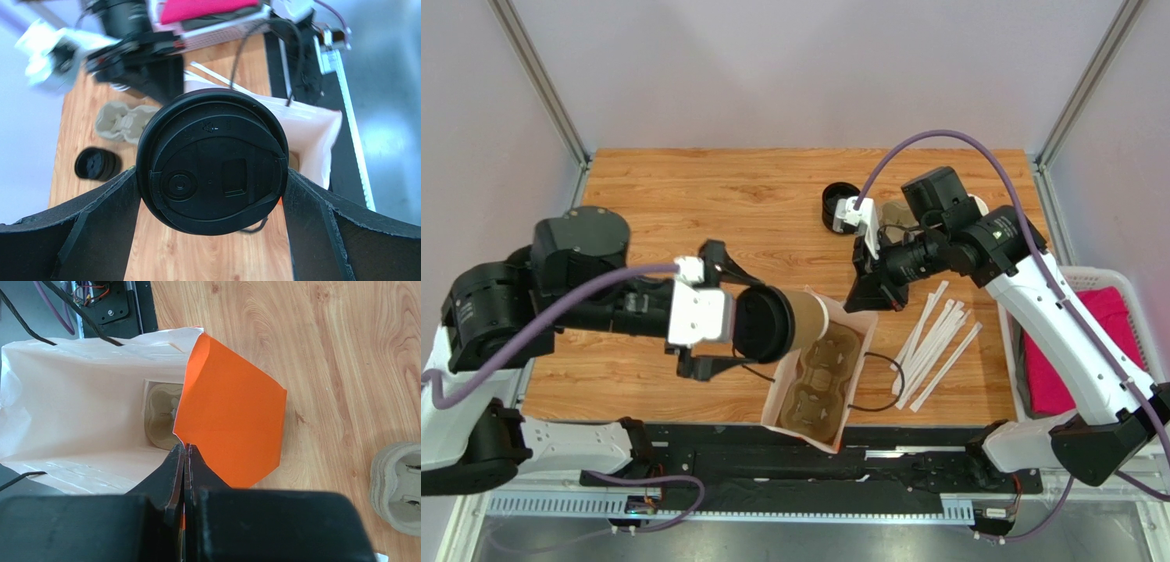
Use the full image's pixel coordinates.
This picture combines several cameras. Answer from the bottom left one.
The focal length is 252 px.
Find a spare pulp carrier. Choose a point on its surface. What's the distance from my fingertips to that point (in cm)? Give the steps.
Where the fingertips would meet: at (183, 449), depth ≈ 14.9 cm
Spare pulp carrier: at (406, 489), depth ≈ 32.6 cm
Ahead = object depth − fingertip depth = 32.6 − 14.9 = 17.7 cm
Right of the fingertips ≈ 29.2 cm
Down from the fingertips ≈ 7.3 cm
Distance = √(ahead² + right² + down²) = √(17.7² + 29.2² + 7.3²) = 34.9 cm
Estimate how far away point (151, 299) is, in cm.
47.7
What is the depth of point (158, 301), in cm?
46.8
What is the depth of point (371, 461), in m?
0.330
